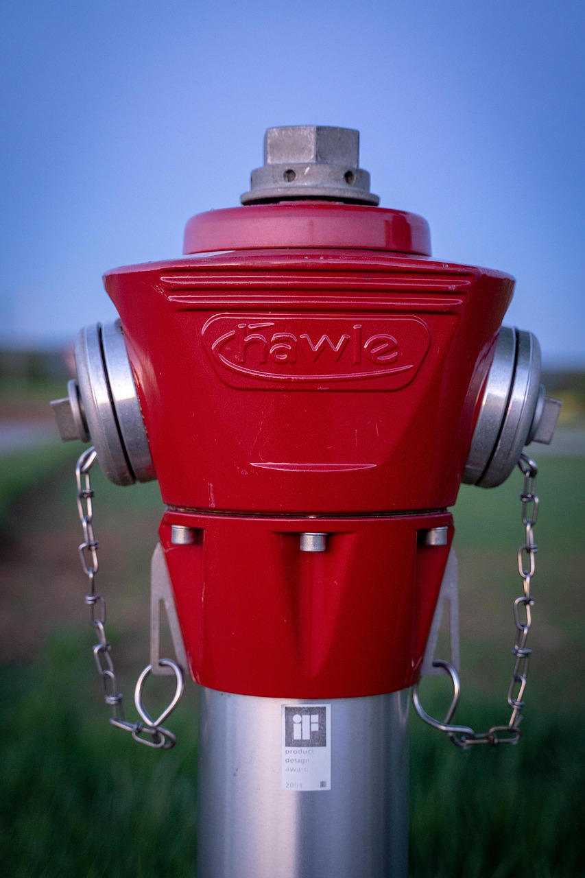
How far into the scene is the embossed logo at (x=316, y=350), counting from the camera? Tell me briefly. The depth at the embossed logo at (x=316, y=350) is 953 mm.
Report the longest visible dimension of the sticker label at (x=306, y=747). Answer in a sentence. Lengthwise, the sticker label at (x=306, y=747) comes in at around 61 mm.
Depth reading at the red hydrant body at (x=309, y=436)? Answer in a sentence. Along the camera's viewing axis, the red hydrant body at (x=309, y=436) is 964 mm out.
Give your best guess for how wide the sticker label at (x=306, y=747) is. Answer in a sentence. A gripper closing on the sticker label at (x=306, y=747) needs an opening of about 34 mm.
Measure longest side of the embossed logo at (x=316, y=350). Answer in a sentence. The span of the embossed logo at (x=316, y=350) along its longest direction is 147 mm.
What's the end-to-end length of the red hydrant body at (x=309, y=436)? Answer in a sentence. The span of the red hydrant body at (x=309, y=436) along its longest direction is 339 mm.
